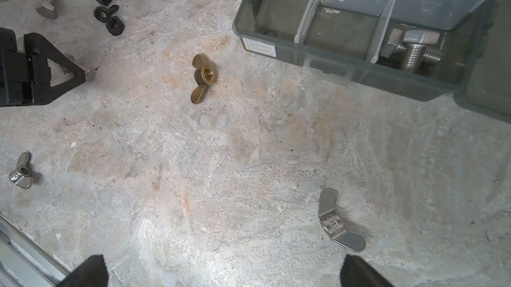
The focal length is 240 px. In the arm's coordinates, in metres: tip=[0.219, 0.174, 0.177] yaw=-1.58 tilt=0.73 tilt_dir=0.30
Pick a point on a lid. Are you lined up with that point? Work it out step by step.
Lid: at (510, 90)
Where the gripper would land, going straight down: (263, 218)
Gap right in the picture ≈ 0.198 m
Gap up in the picture ≈ 0.096 m
Picture right, in the arm's axes = (cos(yaw), sin(yaw)) = (cos(-1.58), sin(-1.58)) = (-0.009, -1.000)
Picture up, in the arm's axes = (-sin(yaw), cos(yaw)) = (1.000, -0.009)
Move = gap right × picture right + gap up × picture up = 0.198 × (-0.009, -1.000) + 0.096 × (1.000, -0.009) = (0.094, -0.199) m
Goal = tip + move = (0.219, 0.174) + (0.094, -0.199) = (0.313, -0.025) m
Length of the move = √(0.094² + (-0.199)²) = 0.220 m
Lined up (within 0.02 m)? 0.220 ≥ 0.02, so no
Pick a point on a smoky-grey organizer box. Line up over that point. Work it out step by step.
Smoky-grey organizer box: at (347, 0)
Where the gripper would land, going straight down: (263, 218)
Gap right in the picture ≈ 0.098 m
Gap up in the picture ≈ 0.203 m
Picture right, in the arm's axes = (cos(yaw), sin(yaw)) = (cos(-1.58), sin(-1.58)) = (-0.009, -1.000)
Picture up, in the arm's axes = (-sin(yaw), cos(yaw)) = (1.000, -0.009)
Move = gap right × picture right + gap up × picture up = 0.098 × (-0.009, -1.000) + 0.203 × (1.000, -0.009) = (0.202, -0.100) m
Goal = tip + move = (0.219, 0.174) + (0.202, -0.100) = (0.421, 0.074) m
Length of the move = √(0.202² + (-0.100)²) = 0.225 m
Lined up before the move (within 0.02 m)? 0.225 ≥ 0.02, so no
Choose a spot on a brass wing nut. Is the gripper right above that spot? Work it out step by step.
Brass wing nut: at (204, 75)
Where the gripper would land, going straight down: (263, 218)
Gap right in the picture ≈ -0.056 m
Gap up in the picture ≈ 0.143 m
Picture right, in the arm's axes = (cos(yaw), sin(yaw)) = (cos(-1.58), sin(-1.58)) = (-0.009, -1.000)
Picture up, in the arm's axes = (-sin(yaw), cos(yaw)) = (1.000, -0.009)
Move = gap right × picture right + gap up × picture up = -0.056 × (-0.009, -1.000) + 0.143 × (1.000, -0.009) = (0.144, 0.055) m
Goal = tip + move = (0.219, 0.174) + (0.144, 0.055) = (0.363, 0.229) m
Length of the move = √(0.144² + 0.055²) = 0.154 m
Lined up (within 0.02 m)? 0.154 ≥ 0.02, so no
